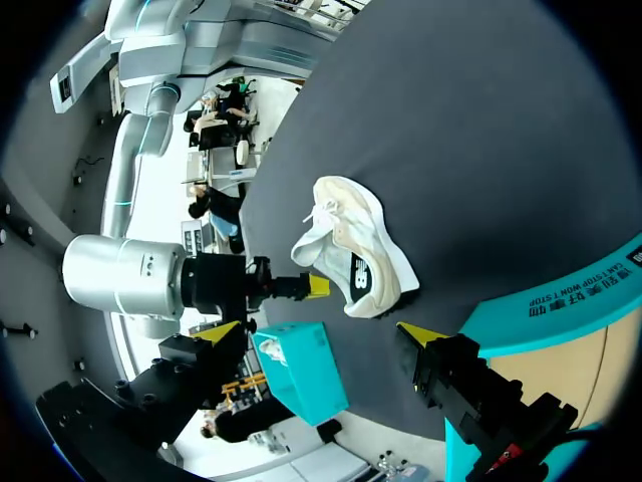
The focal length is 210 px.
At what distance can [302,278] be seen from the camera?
0.268 m

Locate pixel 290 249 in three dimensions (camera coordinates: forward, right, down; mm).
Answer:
(687, -94, 11)

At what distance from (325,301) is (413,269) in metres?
0.289

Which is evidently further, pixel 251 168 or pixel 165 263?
pixel 251 168

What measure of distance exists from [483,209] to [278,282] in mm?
284

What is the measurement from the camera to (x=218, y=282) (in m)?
0.210

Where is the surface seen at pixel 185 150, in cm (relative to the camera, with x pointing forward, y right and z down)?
(327.4, -265.4, -190.1)

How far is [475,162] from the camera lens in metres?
0.209

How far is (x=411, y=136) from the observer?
0.931 ft

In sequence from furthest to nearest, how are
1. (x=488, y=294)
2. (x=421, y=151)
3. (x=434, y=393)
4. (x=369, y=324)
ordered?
(x=369, y=324)
(x=421, y=151)
(x=488, y=294)
(x=434, y=393)

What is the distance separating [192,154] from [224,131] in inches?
44.93

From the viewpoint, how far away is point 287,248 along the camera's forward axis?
27.69 inches

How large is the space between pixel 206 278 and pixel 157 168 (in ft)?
13.717

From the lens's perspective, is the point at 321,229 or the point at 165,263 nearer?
the point at 165,263

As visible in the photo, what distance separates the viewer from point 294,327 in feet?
1.976

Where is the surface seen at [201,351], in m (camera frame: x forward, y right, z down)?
(0.062, -0.043, 0.038)

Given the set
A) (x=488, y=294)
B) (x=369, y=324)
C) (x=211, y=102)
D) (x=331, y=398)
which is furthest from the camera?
(x=211, y=102)

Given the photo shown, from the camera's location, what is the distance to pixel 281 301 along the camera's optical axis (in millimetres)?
822

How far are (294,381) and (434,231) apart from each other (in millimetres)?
484

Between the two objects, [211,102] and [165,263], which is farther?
[211,102]

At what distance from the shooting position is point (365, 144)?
0.367 metres

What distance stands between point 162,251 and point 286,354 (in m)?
0.417

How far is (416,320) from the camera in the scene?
322mm
